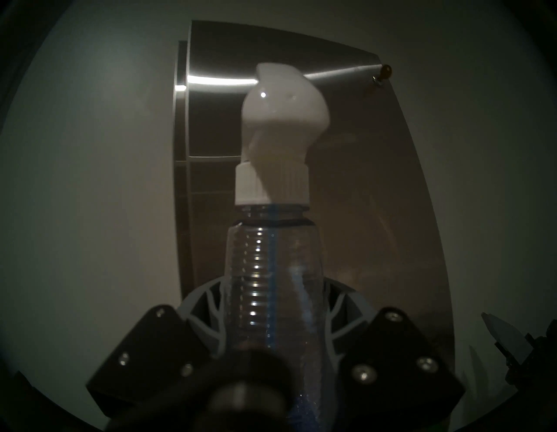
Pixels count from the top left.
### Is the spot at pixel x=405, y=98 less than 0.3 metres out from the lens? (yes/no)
No.

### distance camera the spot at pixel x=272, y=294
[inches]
Approx. 3.2 inches.

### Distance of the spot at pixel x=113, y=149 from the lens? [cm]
Approx. 21.9 centimetres.

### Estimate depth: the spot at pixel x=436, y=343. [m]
Approx. 0.226 metres.

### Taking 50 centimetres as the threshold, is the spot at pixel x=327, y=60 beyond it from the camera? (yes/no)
No.

